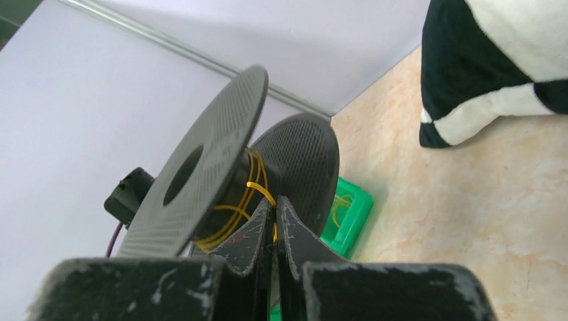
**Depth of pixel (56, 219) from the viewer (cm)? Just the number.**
70.0

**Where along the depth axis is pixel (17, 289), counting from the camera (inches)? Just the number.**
25.4

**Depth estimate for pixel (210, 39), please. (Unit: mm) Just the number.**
862

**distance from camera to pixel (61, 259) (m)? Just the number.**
0.683

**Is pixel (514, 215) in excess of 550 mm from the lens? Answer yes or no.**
No.

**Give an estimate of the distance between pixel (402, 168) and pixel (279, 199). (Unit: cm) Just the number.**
42.9

